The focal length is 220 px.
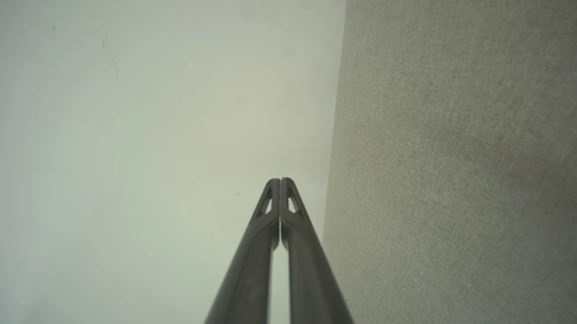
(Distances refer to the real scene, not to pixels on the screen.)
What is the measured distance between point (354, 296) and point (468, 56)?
0.328 meters

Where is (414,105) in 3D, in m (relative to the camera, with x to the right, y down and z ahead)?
(0.111, -0.066, 0.193)

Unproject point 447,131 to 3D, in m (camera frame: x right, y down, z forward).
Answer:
(0.117, -0.035, 0.159)

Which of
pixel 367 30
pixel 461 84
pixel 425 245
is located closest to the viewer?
pixel 461 84

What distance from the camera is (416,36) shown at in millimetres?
185

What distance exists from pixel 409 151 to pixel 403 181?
0.097ft

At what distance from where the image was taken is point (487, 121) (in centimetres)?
13.0

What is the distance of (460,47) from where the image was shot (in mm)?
145

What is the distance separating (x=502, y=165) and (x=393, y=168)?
0.106 metres

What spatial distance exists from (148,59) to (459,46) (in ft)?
1.755

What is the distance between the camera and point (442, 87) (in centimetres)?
16.1

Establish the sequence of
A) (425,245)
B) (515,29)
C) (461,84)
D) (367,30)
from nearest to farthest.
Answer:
(515,29)
(461,84)
(425,245)
(367,30)

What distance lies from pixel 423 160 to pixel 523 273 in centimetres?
10.0

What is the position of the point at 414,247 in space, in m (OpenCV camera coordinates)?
(0.115, 0.063, 0.199)

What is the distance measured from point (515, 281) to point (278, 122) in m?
0.478

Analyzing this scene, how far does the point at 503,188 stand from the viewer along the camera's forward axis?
123mm

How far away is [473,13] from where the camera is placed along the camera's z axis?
13.3cm

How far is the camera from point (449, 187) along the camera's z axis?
0.523ft

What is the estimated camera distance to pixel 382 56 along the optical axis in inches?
9.61

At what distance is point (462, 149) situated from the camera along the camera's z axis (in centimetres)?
14.8

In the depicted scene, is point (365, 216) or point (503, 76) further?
point (365, 216)

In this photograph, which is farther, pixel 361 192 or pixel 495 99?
pixel 361 192

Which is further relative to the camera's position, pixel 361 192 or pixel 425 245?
pixel 361 192
